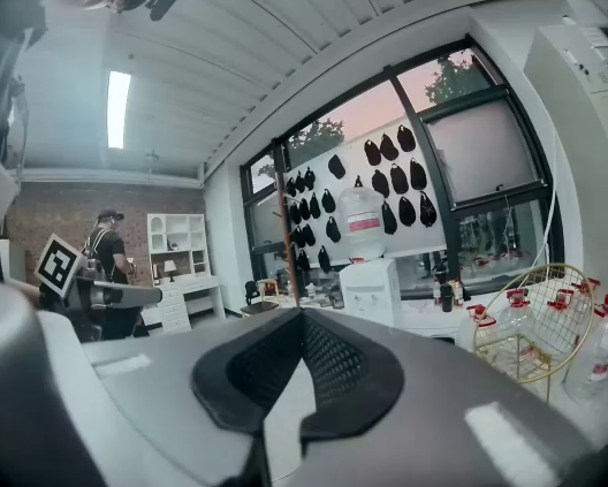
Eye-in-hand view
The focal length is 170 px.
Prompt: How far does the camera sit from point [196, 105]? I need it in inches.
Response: 58.9

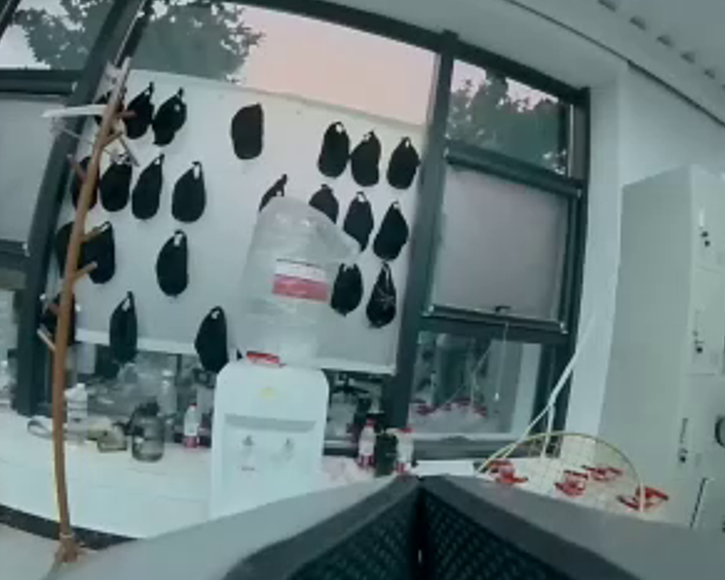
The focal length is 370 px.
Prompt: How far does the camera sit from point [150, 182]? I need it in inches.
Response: 60.6

